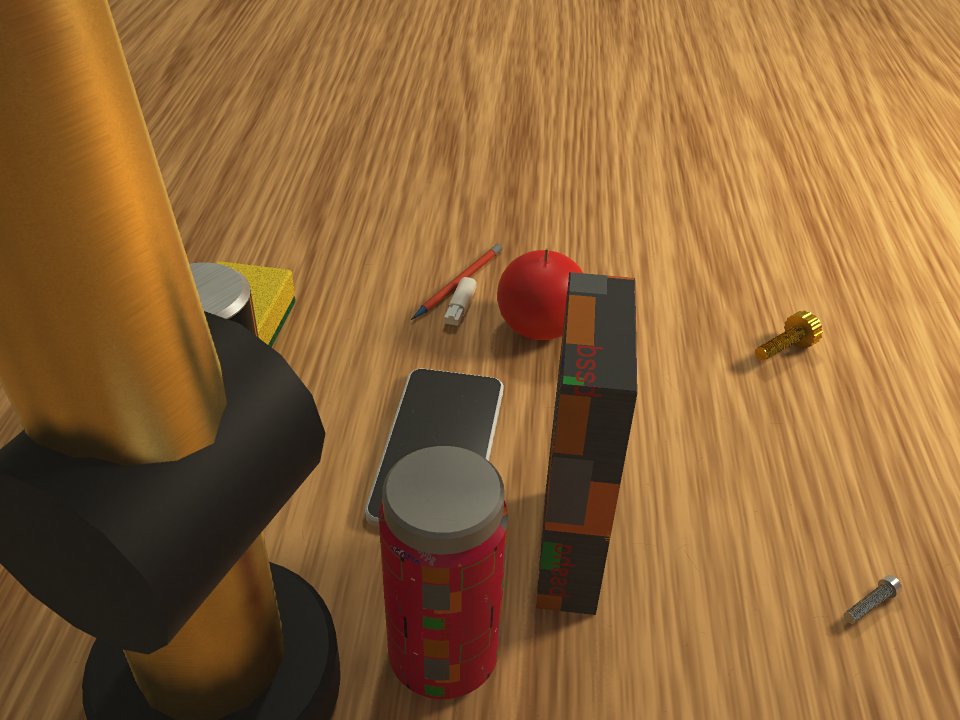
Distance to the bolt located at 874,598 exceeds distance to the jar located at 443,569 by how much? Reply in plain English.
The bolt located at 874,598 is farther by 5.0in.
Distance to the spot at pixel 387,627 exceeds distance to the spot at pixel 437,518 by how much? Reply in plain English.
The spot at pixel 387,627 is farther by 2.8in.
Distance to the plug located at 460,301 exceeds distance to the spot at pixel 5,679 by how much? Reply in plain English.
The plug located at 460,301 is farther by 9.6in.
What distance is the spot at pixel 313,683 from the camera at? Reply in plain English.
About 18.6in from the camera.
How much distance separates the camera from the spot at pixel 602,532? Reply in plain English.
Somewhere near 19.6in.
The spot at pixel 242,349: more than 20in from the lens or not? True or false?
false
